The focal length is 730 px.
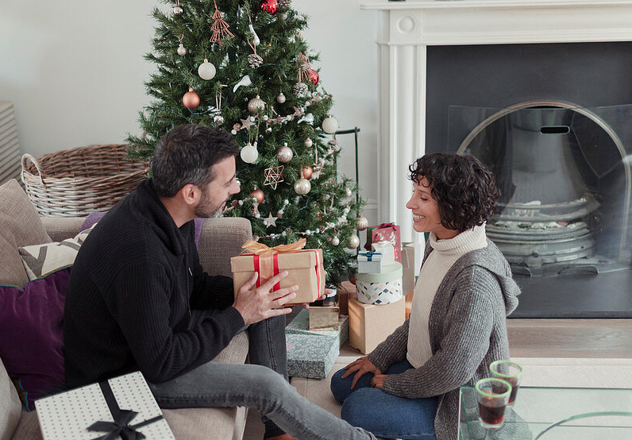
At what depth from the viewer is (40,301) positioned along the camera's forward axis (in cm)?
180

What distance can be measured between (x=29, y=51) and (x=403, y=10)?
5.52 ft

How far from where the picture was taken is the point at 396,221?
128 inches

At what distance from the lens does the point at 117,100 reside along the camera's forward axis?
332 centimetres

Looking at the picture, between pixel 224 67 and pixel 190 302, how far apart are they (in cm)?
86

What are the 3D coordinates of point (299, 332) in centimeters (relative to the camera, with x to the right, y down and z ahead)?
(-6, 41, 264)

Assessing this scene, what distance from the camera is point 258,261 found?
192cm

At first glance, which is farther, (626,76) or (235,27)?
(626,76)

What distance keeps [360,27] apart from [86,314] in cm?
194

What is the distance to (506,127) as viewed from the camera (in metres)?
3.22

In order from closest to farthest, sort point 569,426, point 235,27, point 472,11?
point 569,426 < point 235,27 < point 472,11

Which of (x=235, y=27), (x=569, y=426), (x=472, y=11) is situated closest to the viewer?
(x=569, y=426)

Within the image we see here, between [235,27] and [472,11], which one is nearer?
[235,27]

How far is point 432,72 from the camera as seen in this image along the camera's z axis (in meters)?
3.16

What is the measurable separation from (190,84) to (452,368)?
1275mm

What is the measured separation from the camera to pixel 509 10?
2.94 meters

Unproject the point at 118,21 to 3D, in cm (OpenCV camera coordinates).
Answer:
(-88, -89, 321)

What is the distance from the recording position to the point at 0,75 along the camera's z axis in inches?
129

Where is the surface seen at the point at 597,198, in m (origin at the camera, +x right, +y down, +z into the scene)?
(1.28, -0.10, 3.33)

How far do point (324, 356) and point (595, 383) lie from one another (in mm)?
945

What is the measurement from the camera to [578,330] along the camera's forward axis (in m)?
2.90

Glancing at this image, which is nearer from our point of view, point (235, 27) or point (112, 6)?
point (235, 27)

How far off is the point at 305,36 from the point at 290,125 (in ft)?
2.41
